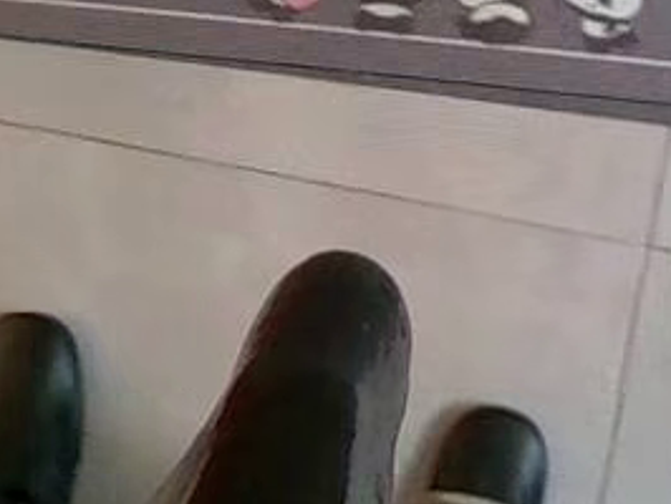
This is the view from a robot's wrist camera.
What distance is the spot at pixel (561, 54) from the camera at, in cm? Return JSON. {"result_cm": 64.2}
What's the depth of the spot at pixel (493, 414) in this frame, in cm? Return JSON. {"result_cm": 61.1}
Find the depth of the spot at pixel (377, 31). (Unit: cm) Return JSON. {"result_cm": 65.6}
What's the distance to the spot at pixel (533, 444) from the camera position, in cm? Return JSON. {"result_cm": 59.9}
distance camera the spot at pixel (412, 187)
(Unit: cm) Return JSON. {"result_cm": 64.5}
